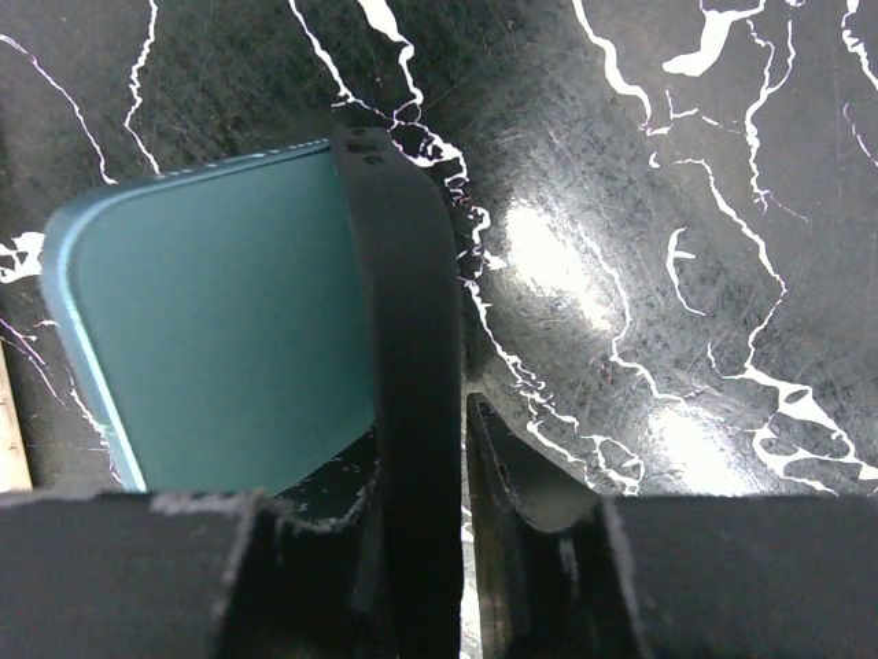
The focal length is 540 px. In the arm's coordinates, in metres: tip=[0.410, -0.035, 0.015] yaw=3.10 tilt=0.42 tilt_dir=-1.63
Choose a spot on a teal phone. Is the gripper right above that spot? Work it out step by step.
Teal phone: pixel (202, 288)
Going straight down, the gripper lands at: (438, 405)
Offset right in the picture ≈ -0.040 m
Offset up in the picture ≈ 0.050 m
Picture right, in the arm's axes = (cos(yaw), sin(yaw)) = (cos(3.10), sin(3.10)) = (-0.999, 0.042)
Picture up, in the arm's axes = (-sin(yaw), cos(yaw)) = (-0.042, -0.999)
Move = offset right × picture right + offset up × picture up = -0.040 × (-0.999, 0.042) + 0.050 × (-0.042, -0.999) = (0.038, -0.052) m
Goal = tip + move = (0.410, -0.035) + (0.038, -0.052) = (0.448, -0.087) m
Length of the move = √(0.038² + (-0.052)²) = 0.064 m
Lined up (within 0.02 m)? 0.064 ≥ 0.02, so no
